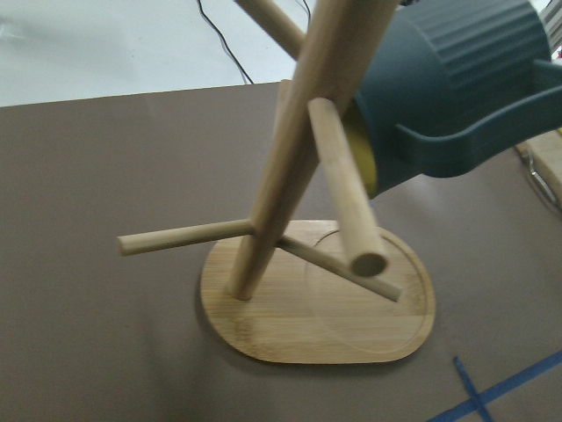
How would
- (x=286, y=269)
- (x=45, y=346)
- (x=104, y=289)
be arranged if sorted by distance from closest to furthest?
(x=45, y=346), (x=104, y=289), (x=286, y=269)

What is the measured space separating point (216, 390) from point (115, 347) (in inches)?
3.31

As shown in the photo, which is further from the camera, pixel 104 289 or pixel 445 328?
pixel 445 328

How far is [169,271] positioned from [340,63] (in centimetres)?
25.6

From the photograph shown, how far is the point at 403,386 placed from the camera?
1.133ft

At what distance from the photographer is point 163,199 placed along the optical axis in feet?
1.271

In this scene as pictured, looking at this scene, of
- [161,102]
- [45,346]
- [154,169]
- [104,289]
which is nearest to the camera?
[45,346]

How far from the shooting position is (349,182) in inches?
5.10

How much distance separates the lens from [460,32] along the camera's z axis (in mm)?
177

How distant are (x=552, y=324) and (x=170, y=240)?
15.58 inches

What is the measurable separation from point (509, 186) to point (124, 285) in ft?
1.478

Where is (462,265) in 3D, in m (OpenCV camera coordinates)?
(0.187, 0.054, 0.422)

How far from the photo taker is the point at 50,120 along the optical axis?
0.404 meters

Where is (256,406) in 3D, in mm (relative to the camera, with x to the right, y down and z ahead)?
(-19, 148, 313)

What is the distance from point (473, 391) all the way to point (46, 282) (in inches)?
14.59

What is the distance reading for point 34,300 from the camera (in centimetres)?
31.8

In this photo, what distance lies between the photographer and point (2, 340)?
0.299 metres

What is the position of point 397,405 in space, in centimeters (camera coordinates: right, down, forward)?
(9.5, 15.8, 33.6)

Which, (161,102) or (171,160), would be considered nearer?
(171,160)

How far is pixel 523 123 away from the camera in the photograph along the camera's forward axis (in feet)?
0.529

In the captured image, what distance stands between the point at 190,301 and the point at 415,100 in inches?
9.78

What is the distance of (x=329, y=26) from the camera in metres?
0.142
